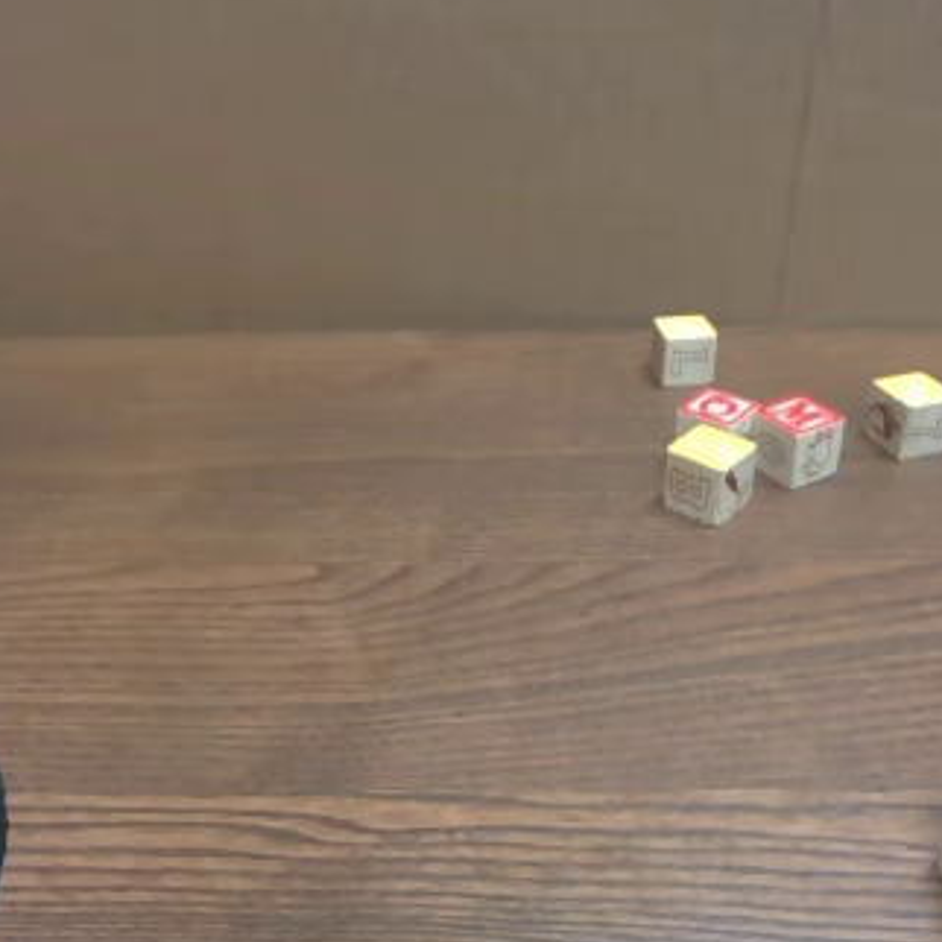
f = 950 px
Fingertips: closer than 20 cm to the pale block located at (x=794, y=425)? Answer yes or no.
No.
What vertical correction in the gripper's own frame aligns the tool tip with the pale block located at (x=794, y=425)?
10.6 cm down.
